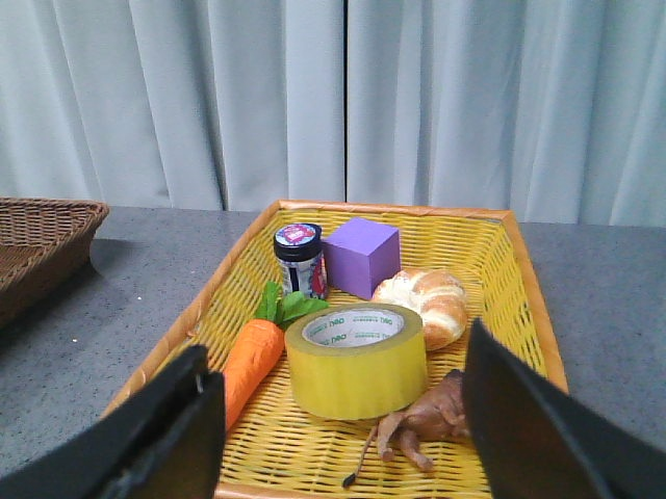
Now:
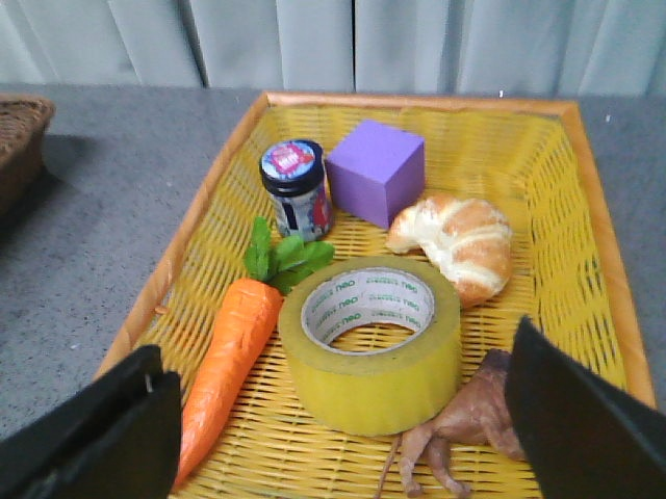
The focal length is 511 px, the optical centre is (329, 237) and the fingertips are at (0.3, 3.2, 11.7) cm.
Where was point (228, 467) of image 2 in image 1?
[237, 453]
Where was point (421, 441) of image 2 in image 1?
[394, 423]
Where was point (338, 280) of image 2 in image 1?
[331, 316]
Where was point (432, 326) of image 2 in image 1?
[402, 332]
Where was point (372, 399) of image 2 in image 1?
[356, 381]
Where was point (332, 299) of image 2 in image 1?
[326, 333]
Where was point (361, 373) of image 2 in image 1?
[348, 355]
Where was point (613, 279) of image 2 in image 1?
[537, 311]
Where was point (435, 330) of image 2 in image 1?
[404, 333]
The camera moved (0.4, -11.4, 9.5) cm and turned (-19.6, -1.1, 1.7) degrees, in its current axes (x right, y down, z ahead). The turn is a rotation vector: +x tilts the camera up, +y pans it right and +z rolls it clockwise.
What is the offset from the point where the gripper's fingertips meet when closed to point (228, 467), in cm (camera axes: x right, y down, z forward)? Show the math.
Same point in image 1: (237, 453)
Lens distortion: small
With the camera's turn undone = (237, 453) rotated by (19.6, 1.1, -1.7) degrees = (257, 268)
Disparity in y = 268 − 467 = -199 px
Pixels from centre = 268 − 237 = 31 px
Depth = (focal length × move down − pixels from centre × move ahead) ÷ disparity = (511 × (-11.4) − 31 × 9.5) ÷ (-199) = (-5825.4 − 294.5) ÷ (-199) = -6119.9 ÷ (-199) = 30.8 cm
Right of the camera ≈ -6.0 cm
Down from the camera ≈ 13.7 cm
From the fingertips = (right, down, depth) − fingertips = (-6.0, 13.7, 30.8) − (0.3, 3.2, 11.7) = (-6.3, 10.5, 19.1) cm
Between the fingers? no
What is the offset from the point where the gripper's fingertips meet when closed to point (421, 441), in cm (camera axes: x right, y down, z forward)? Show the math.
Same point in image 1: (394, 423)
Lens distortion: small
With the camera's turn undone = (394, 423) rotated by (19.6, 1.1, -1.7) degrees = (403, 239)
Disparity in y = 239 − 441 = -202 px
Pixels from centre = 239 − 237 = 2 px
Depth = (focal length × move down − pixels from centre × move ahead) ÷ disparity = (511 × (-11.4) − 2 × 9.5) ÷ (-202) = (-5825.4 − 19) ÷ (-202) = -5844.4 ÷ (-202) = 28.9 cm
Right of the camera = (x − centre x) × depth ÷ focal length = (421 − 329) × 28.9 ÷ 511 = 5.2 cm
Down from the camera = (y − centre y) × depth ÷ focal length = (441 − 237) × 28.9 ÷ 511 = 11.5 cm
From the fingertips = (right, down, depth) − fingertips = (5.2, 11.5, 28.9) − (0.3, 3.2, 11.7) = (4.9, 8.3, 17.2) cm
Between the fingers? no
